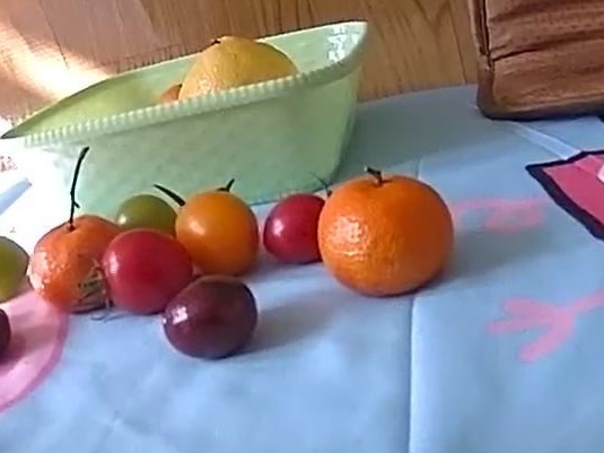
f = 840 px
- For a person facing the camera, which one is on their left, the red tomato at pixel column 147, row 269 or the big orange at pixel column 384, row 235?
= the big orange
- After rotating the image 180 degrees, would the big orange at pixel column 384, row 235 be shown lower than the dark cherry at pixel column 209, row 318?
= yes
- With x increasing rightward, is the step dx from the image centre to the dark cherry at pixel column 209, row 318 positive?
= no
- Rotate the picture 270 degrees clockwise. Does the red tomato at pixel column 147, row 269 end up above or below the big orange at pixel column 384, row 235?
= below
